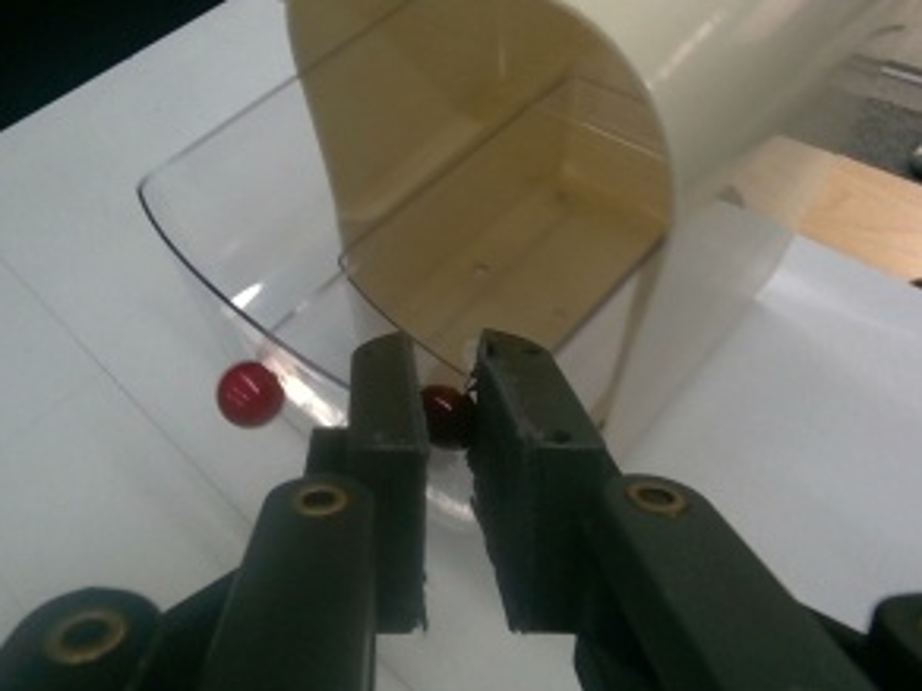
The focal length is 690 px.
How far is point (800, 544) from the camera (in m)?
0.269
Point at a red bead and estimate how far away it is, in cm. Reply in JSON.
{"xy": [247, 386], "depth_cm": 16.9}
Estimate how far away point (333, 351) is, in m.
0.350
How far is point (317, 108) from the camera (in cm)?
22.0
